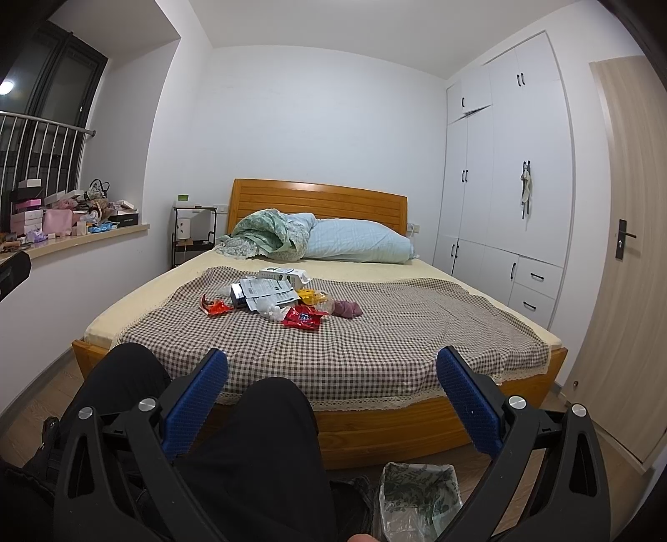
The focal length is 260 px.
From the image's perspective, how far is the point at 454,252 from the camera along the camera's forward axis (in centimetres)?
223.4

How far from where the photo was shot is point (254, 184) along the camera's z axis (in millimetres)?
2152

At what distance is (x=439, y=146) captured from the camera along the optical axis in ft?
7.721

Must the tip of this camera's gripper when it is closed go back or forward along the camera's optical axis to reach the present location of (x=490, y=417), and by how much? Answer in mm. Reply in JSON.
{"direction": "back", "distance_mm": 60}

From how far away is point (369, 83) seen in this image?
209.8 centimetres

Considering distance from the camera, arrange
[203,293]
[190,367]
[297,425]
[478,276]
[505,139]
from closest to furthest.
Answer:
[297,425] → [190,367] → [203,293] → [505,139] → [478,276]

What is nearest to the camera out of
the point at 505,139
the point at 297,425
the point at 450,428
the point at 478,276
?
the point at 297,425

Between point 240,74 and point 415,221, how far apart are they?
2.415m

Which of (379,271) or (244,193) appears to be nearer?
(379,271)

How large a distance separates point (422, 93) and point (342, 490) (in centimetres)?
318.5

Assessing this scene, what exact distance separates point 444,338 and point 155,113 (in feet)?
7.358

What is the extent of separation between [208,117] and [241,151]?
544 millimetres

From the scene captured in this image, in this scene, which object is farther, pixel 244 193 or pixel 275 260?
pixel 244 193

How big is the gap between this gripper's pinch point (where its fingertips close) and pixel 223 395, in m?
0.453

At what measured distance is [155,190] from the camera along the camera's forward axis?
159.1 centimetres

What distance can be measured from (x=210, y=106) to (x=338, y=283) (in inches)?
87.23

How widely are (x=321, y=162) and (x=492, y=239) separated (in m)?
1.649

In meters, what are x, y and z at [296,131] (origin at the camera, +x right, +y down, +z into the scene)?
(-0.330, -1.379, 2.131)

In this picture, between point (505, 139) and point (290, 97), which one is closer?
point (505, 139)

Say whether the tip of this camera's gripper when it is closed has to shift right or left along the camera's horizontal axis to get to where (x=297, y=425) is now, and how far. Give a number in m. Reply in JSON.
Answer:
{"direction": "left", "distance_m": 0.048}

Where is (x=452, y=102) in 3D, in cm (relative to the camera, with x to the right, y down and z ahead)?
(132.4, -191.6, 209.9)

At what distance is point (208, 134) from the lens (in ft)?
6.488

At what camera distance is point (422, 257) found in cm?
260.3

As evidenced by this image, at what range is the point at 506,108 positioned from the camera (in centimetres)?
131.3

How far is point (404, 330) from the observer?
0.734m

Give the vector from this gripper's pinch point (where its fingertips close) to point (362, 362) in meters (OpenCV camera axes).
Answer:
(0.066, 0.152, 0.413)

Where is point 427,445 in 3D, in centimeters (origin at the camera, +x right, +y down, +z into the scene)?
(28.6, 50.5, 60.8)
